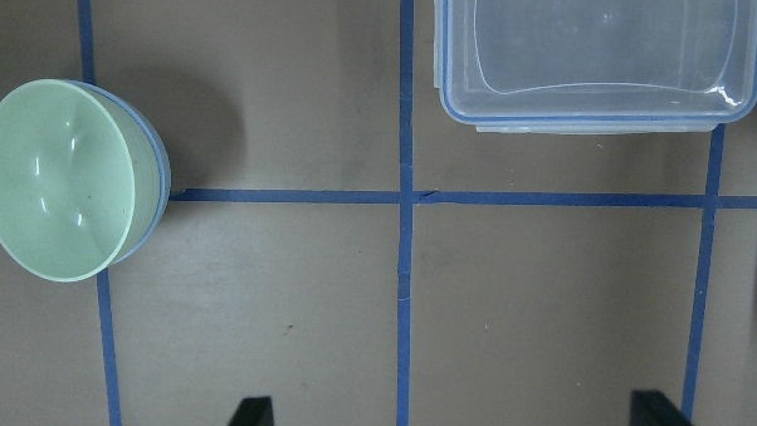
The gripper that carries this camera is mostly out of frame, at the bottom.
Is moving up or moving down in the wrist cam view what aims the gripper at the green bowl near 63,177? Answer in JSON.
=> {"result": "up"}
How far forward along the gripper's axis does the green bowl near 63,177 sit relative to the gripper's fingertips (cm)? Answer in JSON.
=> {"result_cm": 28.9}
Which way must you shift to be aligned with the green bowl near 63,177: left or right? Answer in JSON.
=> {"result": "left"}
